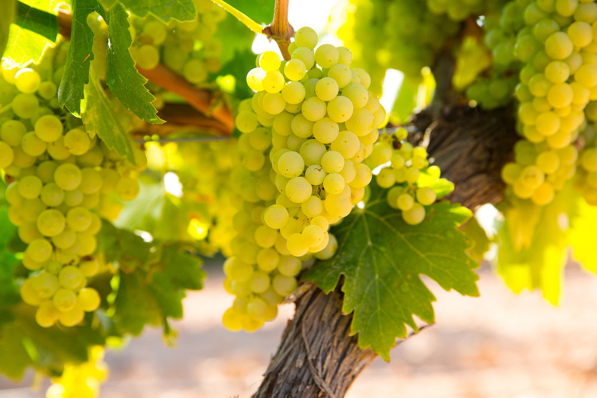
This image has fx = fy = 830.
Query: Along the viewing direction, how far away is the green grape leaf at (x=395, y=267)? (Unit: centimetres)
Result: I'd say 47.2 cm.
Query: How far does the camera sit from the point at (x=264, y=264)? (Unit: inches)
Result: About 18.1 in.
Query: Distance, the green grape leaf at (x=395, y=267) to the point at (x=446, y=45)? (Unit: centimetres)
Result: Straight line: 25.5 cm.
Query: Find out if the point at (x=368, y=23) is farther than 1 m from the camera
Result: No
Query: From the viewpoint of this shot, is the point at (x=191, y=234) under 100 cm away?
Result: Yes
